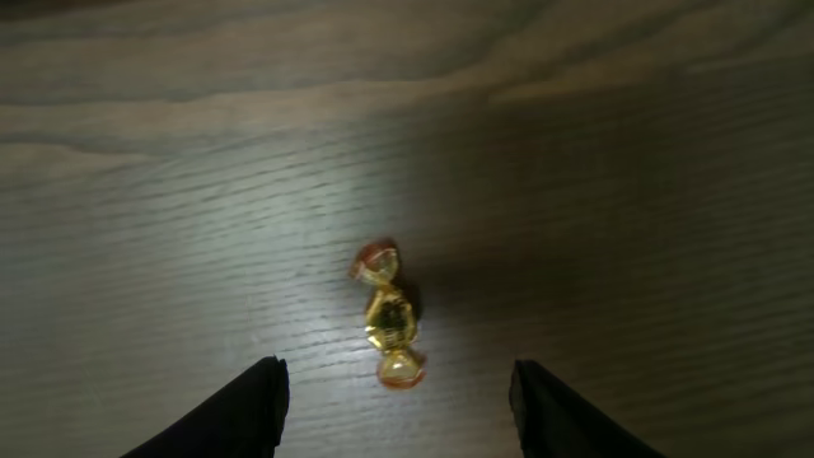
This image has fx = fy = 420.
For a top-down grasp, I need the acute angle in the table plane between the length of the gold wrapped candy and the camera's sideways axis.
76 deg.

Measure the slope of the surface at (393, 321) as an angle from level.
15 deg.

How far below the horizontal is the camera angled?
85 deg.

